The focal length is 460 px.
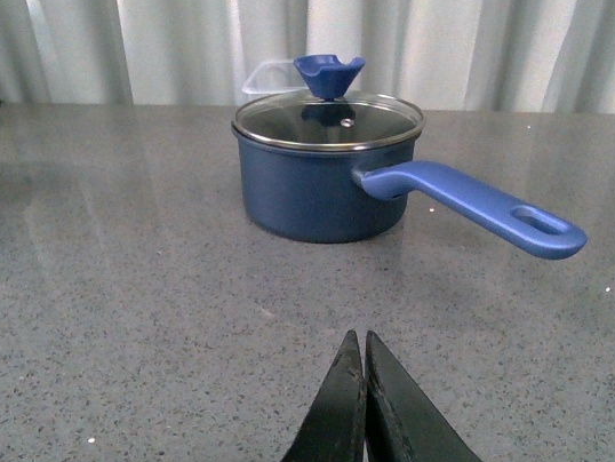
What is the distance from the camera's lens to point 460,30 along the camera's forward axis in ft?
2.312

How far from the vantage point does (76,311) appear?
0.318m

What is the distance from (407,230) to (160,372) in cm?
24.4

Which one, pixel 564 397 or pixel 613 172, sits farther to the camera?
pixel 613 172

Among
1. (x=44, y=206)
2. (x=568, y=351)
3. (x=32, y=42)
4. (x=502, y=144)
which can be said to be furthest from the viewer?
(x=32, y=42)

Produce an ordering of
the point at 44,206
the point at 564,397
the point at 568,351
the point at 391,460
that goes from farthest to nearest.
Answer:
the point at 44,206 → the point at 568,351 → the point at 564,397 → the point at 391,460

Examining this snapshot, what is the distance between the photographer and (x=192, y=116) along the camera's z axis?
0.737 meters

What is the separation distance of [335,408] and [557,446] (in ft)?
0.687

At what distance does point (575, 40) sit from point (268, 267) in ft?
2.166

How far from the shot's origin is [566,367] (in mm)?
269

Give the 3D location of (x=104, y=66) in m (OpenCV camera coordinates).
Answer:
(-0.353, -0.285, 0.796)

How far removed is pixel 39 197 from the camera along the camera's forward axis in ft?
1.571

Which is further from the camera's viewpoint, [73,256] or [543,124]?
[543,124]

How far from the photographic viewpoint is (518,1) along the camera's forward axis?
0.707 m

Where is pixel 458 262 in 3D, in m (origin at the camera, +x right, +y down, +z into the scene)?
(0.123, 0.026, 0.367)

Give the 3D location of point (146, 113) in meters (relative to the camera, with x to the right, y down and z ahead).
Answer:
(-0.263, -0.192, 0.750)

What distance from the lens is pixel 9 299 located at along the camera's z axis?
33.1cm

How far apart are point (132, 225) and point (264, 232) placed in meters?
0.125

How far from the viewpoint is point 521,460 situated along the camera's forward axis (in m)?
0.218

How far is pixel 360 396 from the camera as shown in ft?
0.255

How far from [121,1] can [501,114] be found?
0.631 meters

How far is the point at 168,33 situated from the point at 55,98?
252mm

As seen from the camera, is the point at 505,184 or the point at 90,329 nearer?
the point at 90,329
